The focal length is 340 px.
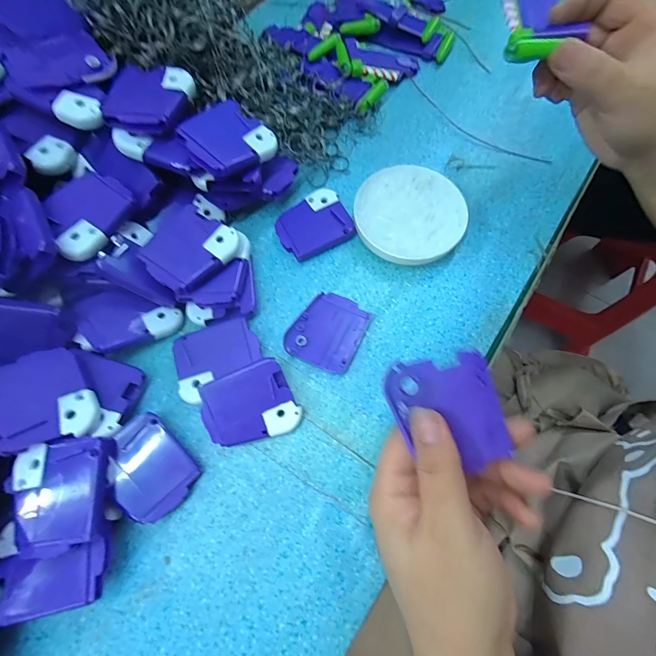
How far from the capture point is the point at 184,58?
0.269 meters

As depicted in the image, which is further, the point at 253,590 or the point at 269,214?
the point at 269,214

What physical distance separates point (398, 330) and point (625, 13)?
24.6 cm

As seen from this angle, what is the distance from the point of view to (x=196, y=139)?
0.786ft

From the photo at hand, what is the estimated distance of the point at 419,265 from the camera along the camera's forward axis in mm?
286

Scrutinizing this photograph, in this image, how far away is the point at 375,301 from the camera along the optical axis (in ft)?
0.906

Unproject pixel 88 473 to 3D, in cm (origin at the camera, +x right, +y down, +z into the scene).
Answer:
(-14.1, 8.6, 20.1)

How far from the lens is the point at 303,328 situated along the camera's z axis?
10.39 inches

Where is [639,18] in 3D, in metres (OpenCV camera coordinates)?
(0.194, -0.193, 0.213)

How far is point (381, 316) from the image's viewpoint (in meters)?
0.273

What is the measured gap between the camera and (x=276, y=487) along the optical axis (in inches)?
9.13

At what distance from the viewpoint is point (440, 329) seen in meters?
0.268

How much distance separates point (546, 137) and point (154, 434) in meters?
0.429

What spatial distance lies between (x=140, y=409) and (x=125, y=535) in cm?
8.0

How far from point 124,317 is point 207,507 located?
14.7cm

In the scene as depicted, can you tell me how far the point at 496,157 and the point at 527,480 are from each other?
0.291 meters

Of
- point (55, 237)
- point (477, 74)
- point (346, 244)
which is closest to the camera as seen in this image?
point (55, 237)

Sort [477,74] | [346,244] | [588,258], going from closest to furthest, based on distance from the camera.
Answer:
[346,244]
[477,74]
[588,258]

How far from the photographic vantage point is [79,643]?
20.4 centimetres

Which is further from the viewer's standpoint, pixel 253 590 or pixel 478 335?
pixel 478 335

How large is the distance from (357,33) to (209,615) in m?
0.536

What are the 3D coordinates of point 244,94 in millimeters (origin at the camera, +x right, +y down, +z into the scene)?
(-66, -183, 269)
